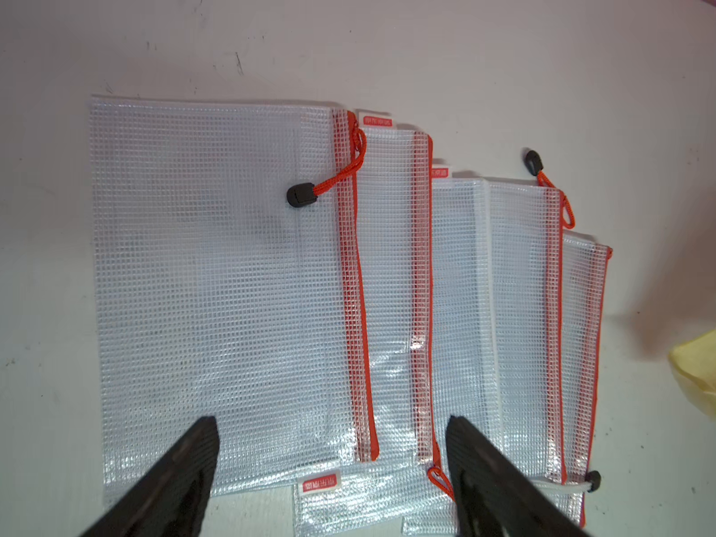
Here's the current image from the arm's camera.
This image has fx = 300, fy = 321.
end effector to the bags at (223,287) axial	0.114 meters
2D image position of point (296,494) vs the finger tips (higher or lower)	lower
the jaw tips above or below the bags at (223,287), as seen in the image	below
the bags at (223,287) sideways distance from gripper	0.071 meters to the left
